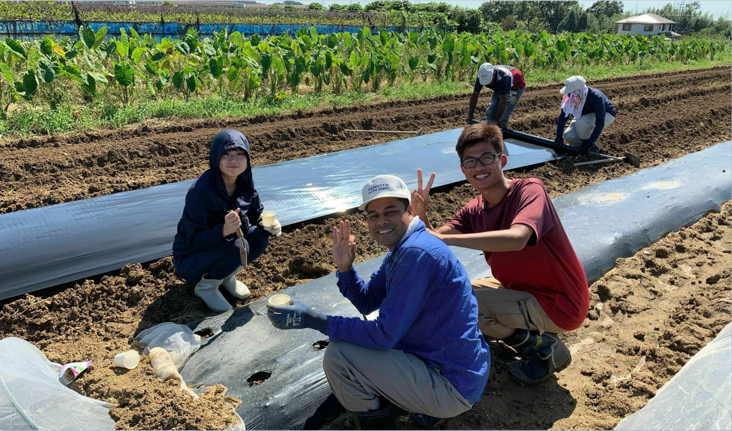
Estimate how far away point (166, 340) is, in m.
2.68
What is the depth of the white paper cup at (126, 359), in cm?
242.2
